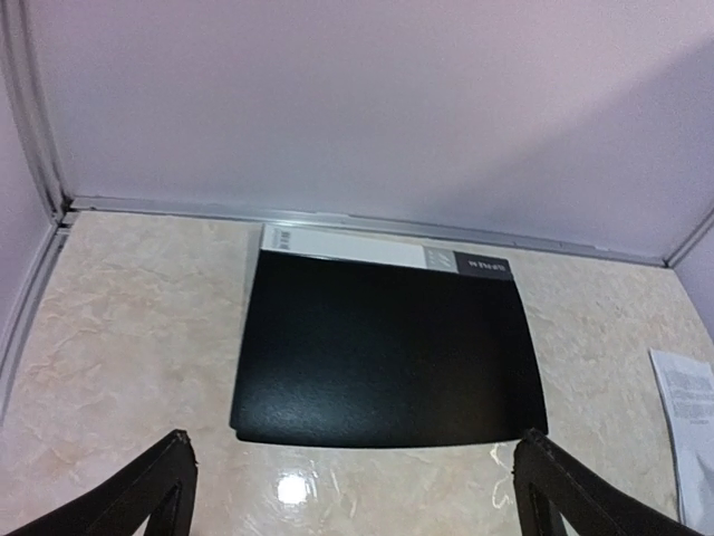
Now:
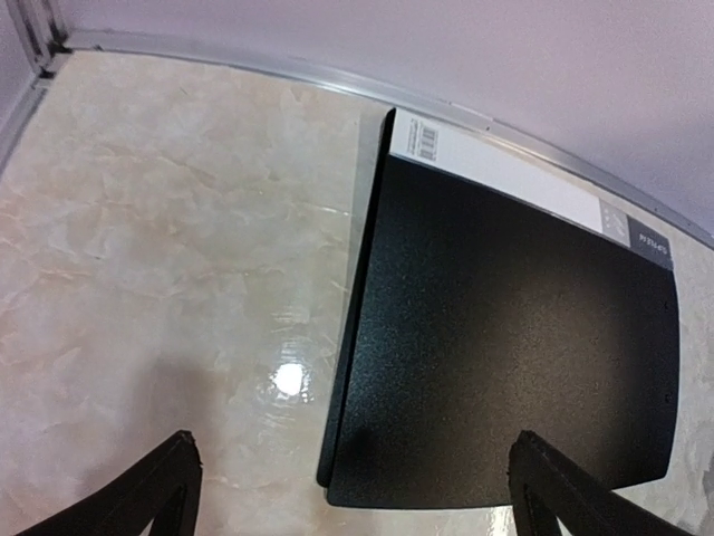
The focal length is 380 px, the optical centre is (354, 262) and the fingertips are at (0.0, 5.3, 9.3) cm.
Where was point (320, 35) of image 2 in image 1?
[222, 188]
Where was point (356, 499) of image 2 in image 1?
[250, 435]
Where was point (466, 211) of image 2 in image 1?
[310, 273]
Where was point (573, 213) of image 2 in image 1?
[398, 260]
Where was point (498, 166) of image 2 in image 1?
[334, 244]
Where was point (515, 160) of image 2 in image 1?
[349, 237]
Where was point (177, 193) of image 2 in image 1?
[149, 286]
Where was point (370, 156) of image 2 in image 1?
[254, 254]
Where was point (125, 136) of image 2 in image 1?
[118, 259]
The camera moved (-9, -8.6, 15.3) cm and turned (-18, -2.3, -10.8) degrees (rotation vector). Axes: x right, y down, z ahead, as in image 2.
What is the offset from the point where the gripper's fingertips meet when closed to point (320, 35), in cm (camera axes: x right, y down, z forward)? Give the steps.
Same point in image 1: (222, 188)
Lens distortion: too large to triangulate
Depth by eye: about 24.5 cm
Right of the camera: about -2.5 cm
Down from the camera: about -16.7 cm
From the fingertips = (right, down, depth) - fingertips = (-2.5, -16.7, 24.5) - (0.0, 5.3, 9.3) = (-2.5, -22.0, 15.2) cm
Between the fingers? no
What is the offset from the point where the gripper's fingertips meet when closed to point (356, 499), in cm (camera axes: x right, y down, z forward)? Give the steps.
Same point in image 1: (250, 435)
Lens distortion: large, but it has little effect on this depth
With the camera's turn undone = (250, 435) rotated by (18, 2.3, 10.8) degrees = (256, 286)
Disparity in y = 286 - 499 = -213 px
Pixels from centre = 286 - 262 = 24 px
Depth = (focal length * move down - pixels from centre * move ahead) / disparity = (380 * (-8.6) - 24 * 15.3) / (-213) = (-3268 - 367.2) / (-213) = -3635.2 / (-213) = 17.1 cm
Right of the camera: about 0.1 cm
Down from the camera: about 12.3 cm
From the fingertips = (right, down, depth) - fingertips = (0.1, 12.3, 17.1) - (0.0, 5.3, 9.3) = (0.1, 7.0, 7.8) cm
Between the fingers? no
